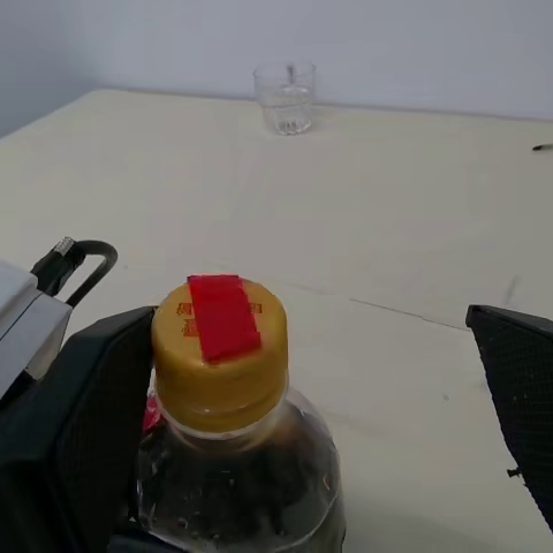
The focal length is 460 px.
As far as I can tell, the yellow cap is 0.084 meters from the camera.
The red strip seen at column 225, row 322 measures 0.011 meters across.
The distance between the lens and the red strip seen at column 225, row 322 is 0.088 meters.
The distance of the red strip seen at column 225, row 322 from the yellow cap seen at column 225, row 396 is about 0.014 meters.
Along the camera's viewing axis, the bottle is 0.100 meters out.
